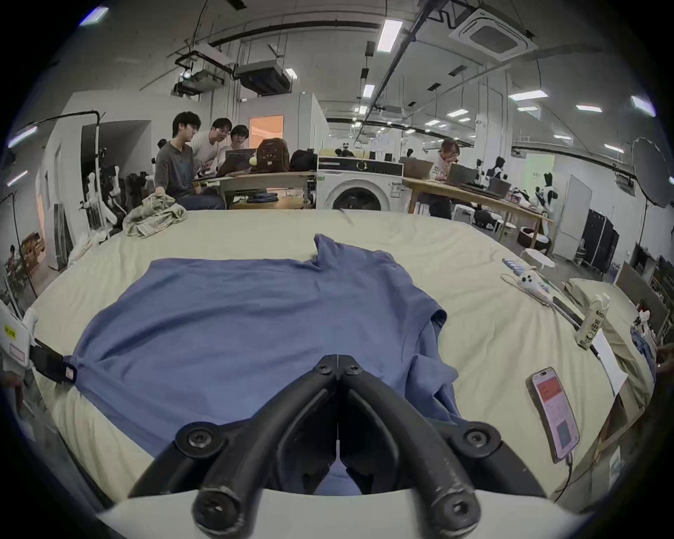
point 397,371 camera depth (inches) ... 8.2
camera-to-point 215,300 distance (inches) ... 11.7
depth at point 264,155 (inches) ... 45.7
